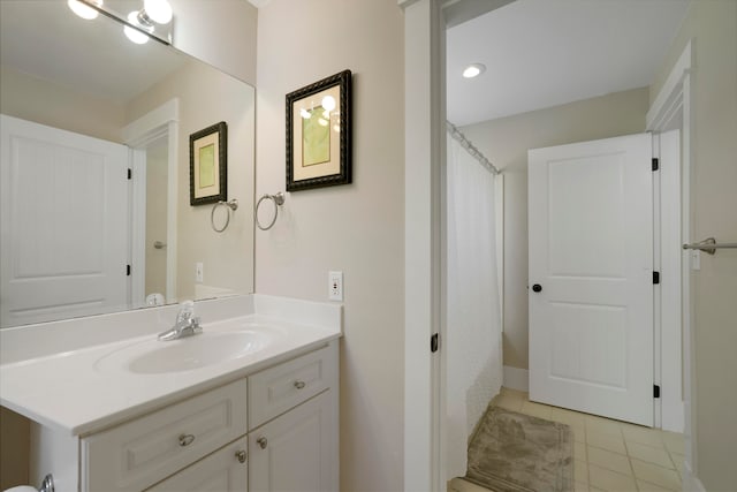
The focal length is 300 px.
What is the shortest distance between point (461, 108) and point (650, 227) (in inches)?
65.3

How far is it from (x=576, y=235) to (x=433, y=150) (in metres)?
1.94

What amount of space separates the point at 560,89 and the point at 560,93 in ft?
0.26

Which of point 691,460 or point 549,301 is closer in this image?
point 691,460

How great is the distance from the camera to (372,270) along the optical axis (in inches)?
43.8

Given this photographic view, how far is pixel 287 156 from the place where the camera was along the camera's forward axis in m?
1.35

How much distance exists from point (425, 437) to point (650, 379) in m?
2.11

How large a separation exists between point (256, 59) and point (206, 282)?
115 cm

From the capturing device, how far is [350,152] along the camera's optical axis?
116 centimetres

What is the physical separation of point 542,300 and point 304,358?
2.14 m

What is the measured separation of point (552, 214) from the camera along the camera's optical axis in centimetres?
239

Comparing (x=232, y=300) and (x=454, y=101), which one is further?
(x=454, y=101)

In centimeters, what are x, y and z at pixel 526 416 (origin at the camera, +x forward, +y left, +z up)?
(221, -117, -126)

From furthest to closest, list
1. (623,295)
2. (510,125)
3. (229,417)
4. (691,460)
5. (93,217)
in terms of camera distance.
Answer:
(510,125)
(623,295)
(691,460)
(93,217)
(229,417)

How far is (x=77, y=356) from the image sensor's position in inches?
36.9

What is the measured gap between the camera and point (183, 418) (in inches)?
28.6

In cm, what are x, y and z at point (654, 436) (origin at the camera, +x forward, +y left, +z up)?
(199, -190, -126)

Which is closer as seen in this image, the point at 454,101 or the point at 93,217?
the point at 93,217

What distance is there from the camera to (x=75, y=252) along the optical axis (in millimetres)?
1009

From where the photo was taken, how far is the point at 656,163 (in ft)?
6.82

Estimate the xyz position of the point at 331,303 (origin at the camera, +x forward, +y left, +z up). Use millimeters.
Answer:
(1229, 154, -236)

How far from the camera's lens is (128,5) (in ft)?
3.65

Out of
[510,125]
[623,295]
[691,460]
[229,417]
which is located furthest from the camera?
[510,125]
